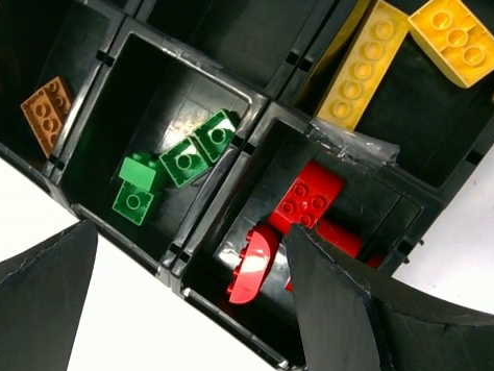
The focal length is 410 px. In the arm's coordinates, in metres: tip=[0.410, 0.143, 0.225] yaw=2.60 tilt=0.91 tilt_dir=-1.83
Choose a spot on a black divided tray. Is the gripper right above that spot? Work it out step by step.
Black divided tray: pixel (236, 22)
Spot straight below the gripper: (278, 201)
Error right in the picture ≈ -0.039 m
Error up in the picture ≈ 0.150 m
Picture right, in the arm's axes = (cos(yaw), sin(yaw)) = (cos(2.60), sin(2.60)) = (-0.857, 0.516)
Picture up, in the arm's axes = (-sin(yaw), cos(yaw)) = (-0.516, -0.857)
Move = error right · picture right + error up · picture up = -0.039 · (-0.857, 0.516) + 0.150 · (-0.516, -0.857) = (-0.044, -0.149) m
Goal = tip + move = (0.410, 0.143) + (-0.044, -0.149) = (0.366, -0.006) m
Length of the move = √((-0.044)² + (-0.149)²) = 0.155 m
Lined up (within 0.02 m)? 0.155 ≥ 0.02, so no
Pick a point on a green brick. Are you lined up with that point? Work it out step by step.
Green brick: pixel (186, 163)
Spot straight below the gripper: (278, 201)
Error right in the picture ≈ -0.080 m
Error up in the picture ≈ 0.031 m
Picture right, in the arm's axes = (cos(yaw), sin(yaw)) = (cos(2.60), sin(2.60)) = (-0.857, 0.516)
Picture up, in the arm's axes = (-sin(yaw), cos(yaw)) = (-0.516, -0.857)
Move = error right · picture right + error up · picture up = -0.080 · (-0.857, 0.516) + 0.031 · (-0.516, -0.857) = (0.053, -0.068) m
Goal = tip + move = (0.410, 0.143) + (0.053, -0.068) = (0.463, 0.075) m
Length of the move = √(0.053² + (-0.068)²) = 0.086 m
Lined up (within 0.02 m)? 0.086 ≥ 0.02, so no
